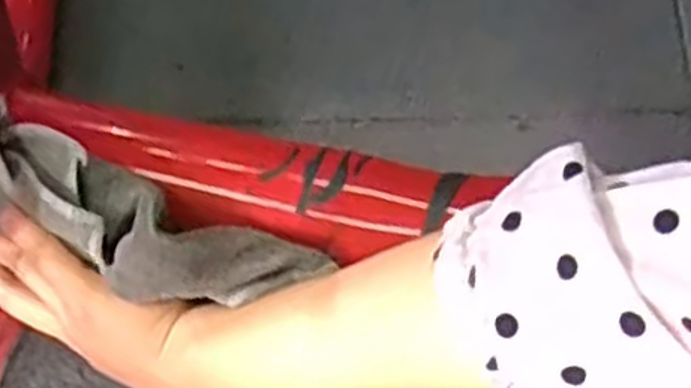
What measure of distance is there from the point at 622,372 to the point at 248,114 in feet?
1.50

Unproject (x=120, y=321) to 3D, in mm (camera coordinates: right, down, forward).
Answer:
(-100, 57, 427)

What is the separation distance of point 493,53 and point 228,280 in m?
0.38

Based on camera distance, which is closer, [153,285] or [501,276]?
[501,276]

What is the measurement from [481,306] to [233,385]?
0.14 m

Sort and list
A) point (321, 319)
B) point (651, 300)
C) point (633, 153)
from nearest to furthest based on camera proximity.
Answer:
point (651, 300), point (321, 319), point (633, 153)

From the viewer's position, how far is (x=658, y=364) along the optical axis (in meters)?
0.28

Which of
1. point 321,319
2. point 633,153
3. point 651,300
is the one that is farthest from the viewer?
point 633,153

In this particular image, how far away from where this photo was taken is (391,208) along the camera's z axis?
433mm

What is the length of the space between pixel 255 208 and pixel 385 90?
0.28 m

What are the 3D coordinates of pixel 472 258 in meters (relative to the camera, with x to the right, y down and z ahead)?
(0.042, 0.021, 0.320)

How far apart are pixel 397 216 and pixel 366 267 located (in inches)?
2.71

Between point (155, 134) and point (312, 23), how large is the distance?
0.29 m

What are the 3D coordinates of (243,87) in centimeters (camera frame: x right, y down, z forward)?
(-7.5, -7.8, 70.5)

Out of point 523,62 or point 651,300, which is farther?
point 523,62

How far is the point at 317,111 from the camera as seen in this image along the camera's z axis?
0.69m

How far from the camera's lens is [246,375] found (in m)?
0.40

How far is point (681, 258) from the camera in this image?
27.7 cm

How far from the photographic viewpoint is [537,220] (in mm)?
307

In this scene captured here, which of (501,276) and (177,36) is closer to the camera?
(501,276)

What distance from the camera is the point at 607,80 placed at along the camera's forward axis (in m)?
0.69

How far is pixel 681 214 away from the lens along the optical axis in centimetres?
28.1

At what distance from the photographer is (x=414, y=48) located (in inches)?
28.32
